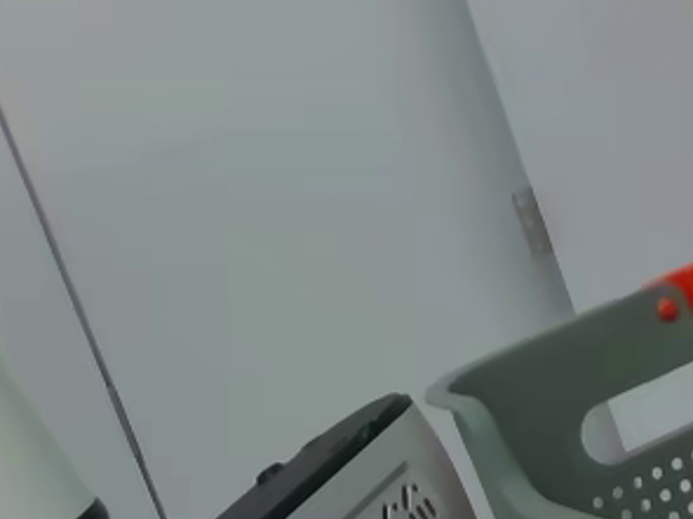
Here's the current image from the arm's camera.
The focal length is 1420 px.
Q: i need the depth for the surface at (550,193)
Report lengths in inches. Number only.
A: 35.8
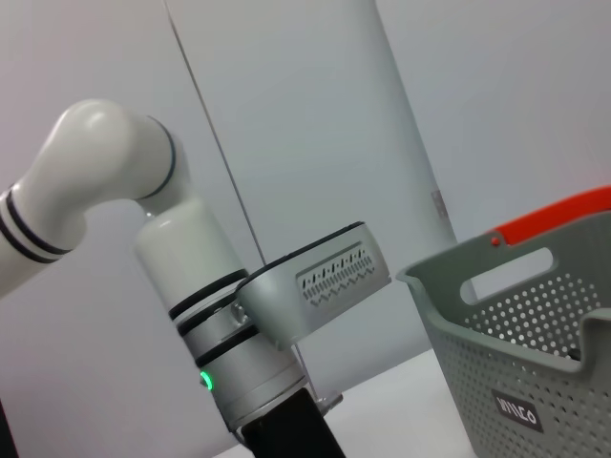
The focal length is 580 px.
Q: i need the depth for the surface at (319,69)
Report lengths in inches. Number only.
A: 34.4
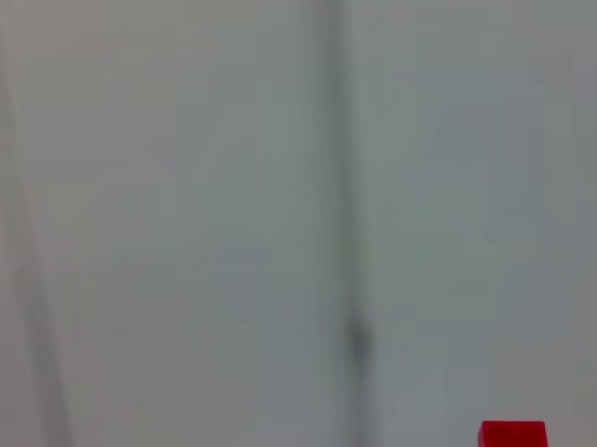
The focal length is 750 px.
Q: i need the depth for the surface at (488,283)
Report lengths in inches. Number only.
A: 22.1
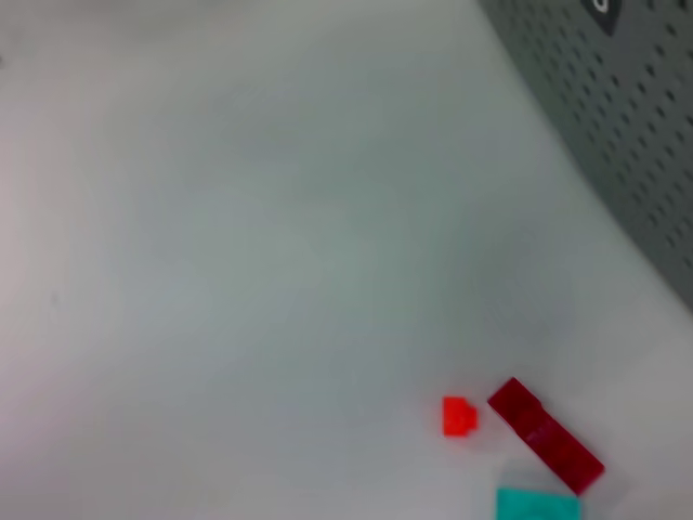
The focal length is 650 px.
Q: i need the depth for the surface at (110,322)
Report lengths in inches. Number only.
A: 12.5
